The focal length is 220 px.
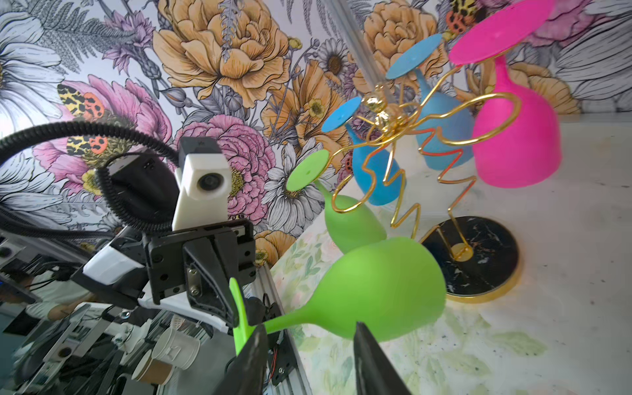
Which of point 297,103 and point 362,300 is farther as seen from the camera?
point 297,103

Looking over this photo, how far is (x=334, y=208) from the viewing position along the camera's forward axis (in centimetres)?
30.3

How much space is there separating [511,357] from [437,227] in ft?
0.70

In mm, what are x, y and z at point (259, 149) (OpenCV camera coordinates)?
(-167, -184, 730)

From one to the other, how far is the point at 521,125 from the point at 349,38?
66.2cm

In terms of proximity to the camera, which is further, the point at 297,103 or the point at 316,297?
the point at 297,103

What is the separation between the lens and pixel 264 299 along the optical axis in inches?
27.44

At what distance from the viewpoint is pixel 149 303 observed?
444 millimetres

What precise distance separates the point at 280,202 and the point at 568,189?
69.5 centimetres

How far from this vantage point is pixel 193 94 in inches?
24.50

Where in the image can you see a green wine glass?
(376, 287)

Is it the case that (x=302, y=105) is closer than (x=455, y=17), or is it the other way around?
(x=455, y=17)

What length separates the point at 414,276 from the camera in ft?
0.59

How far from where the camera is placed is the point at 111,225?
2.113ft

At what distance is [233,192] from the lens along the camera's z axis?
741 millimetres

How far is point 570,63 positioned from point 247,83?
2.345 ft

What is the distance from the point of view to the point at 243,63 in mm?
642

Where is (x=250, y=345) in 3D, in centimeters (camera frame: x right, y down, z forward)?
(-2.1, 4.6, 7.9)
